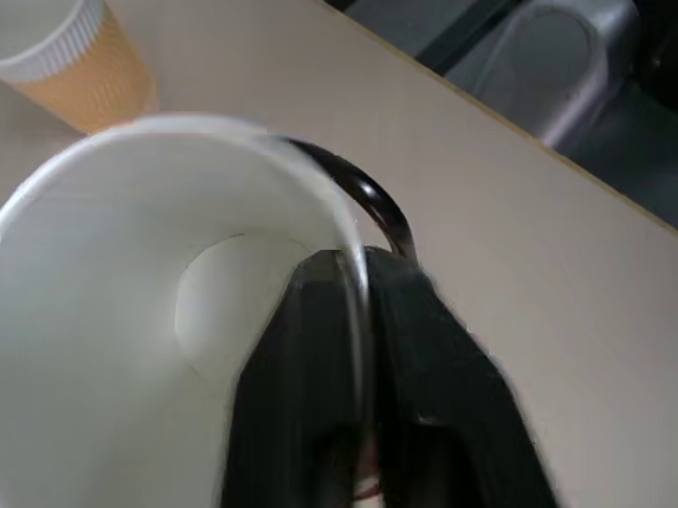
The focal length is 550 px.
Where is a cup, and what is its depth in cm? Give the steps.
Position in the image: (86, 56)
Endpoints: (1, 80), (112, 13)
Size in the image = sqrt((112 - 1)^2 + (80 - 13)^2) = 130 px
Physical size ≈ 6.1 cm
Depth = focal length * physical size / size in the image = 550 * 6.1 / 130 = 25.8 cm
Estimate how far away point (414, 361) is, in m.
0.064
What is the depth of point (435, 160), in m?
0.258
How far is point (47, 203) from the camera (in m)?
0.099
